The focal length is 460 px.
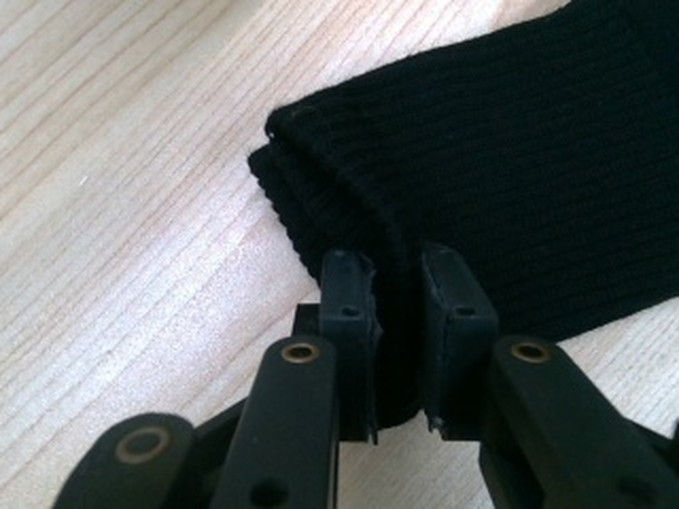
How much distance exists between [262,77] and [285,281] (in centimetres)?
5.3

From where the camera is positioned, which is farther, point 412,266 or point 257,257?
point 257,257

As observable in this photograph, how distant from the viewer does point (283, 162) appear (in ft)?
0.312

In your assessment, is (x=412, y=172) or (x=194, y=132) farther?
(x=194, y=132)

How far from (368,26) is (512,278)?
76 millimetres

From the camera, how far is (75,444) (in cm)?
11.2

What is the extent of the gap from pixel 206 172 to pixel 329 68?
4.2 cm

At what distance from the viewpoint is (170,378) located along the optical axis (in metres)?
0.114

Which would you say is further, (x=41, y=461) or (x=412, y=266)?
(x=41, y=461)

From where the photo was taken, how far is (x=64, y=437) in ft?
0.369

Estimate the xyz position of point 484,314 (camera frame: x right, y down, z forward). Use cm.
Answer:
(2.3, 1.0, 7.3)

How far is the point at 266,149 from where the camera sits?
10.2 centimetres

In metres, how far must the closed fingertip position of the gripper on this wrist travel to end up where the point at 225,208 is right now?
0.044

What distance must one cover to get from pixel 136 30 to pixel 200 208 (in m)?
0.051

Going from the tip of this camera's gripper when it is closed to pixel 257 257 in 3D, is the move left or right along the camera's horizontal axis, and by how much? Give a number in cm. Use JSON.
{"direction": "left", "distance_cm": 3.1}

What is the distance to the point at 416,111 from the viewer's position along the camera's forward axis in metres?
0.098

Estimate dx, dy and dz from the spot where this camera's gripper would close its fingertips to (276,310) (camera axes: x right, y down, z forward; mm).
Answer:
(-26, 6, 2)

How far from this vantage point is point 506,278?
95 mm

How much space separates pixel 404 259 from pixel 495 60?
0.049 m

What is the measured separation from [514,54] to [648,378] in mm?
85

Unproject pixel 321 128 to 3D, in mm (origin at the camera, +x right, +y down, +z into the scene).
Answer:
(-4, -26, 94)

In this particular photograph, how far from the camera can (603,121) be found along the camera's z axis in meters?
0.099

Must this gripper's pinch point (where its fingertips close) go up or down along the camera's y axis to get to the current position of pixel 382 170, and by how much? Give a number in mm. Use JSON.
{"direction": "up", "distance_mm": 25}

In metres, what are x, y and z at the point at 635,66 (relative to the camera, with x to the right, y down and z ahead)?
(0.065, -0.041, 0.100)

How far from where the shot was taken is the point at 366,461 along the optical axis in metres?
0.112
